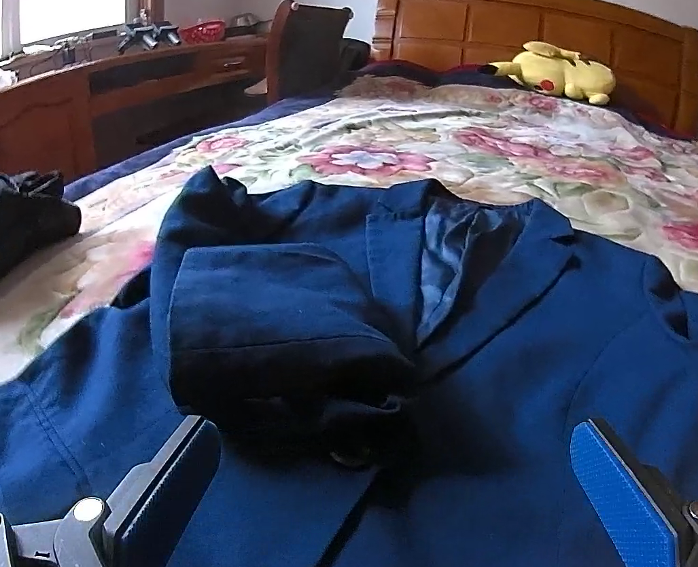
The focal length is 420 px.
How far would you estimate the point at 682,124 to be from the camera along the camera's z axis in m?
1.19

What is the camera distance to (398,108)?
42.63 inches

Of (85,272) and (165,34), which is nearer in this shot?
(85,272)

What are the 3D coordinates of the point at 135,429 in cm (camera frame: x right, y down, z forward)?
(-11.5, 7.5, 19.3)

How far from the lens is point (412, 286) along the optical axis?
0.32m

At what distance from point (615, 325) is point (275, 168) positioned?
50.6 centimetres

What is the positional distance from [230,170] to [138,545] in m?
0.61

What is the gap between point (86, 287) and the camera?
1.113ft

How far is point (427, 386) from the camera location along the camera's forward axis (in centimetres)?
23.1

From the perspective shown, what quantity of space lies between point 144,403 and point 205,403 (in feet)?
0.19

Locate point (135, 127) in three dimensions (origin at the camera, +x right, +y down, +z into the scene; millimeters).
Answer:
(-775, -557, 1289)

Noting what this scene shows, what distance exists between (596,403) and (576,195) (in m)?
0.41

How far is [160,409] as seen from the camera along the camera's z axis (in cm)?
20.6

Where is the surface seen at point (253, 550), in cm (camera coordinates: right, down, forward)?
(-4.1, 10.4, 13.9)

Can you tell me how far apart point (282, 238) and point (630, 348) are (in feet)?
1.00

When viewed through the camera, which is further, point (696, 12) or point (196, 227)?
point (696, 12)

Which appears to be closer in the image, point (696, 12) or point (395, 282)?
point (395, 282)

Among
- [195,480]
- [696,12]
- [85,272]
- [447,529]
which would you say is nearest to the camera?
[195,480]

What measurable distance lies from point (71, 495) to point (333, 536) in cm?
12.7

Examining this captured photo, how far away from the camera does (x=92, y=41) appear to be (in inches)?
46.65

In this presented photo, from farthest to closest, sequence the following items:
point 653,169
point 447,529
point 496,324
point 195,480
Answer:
point 653,169, point 496,324, point 447,529, point 195,480

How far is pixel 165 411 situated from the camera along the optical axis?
0.20 metres

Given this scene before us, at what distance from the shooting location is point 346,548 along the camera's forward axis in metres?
0.14
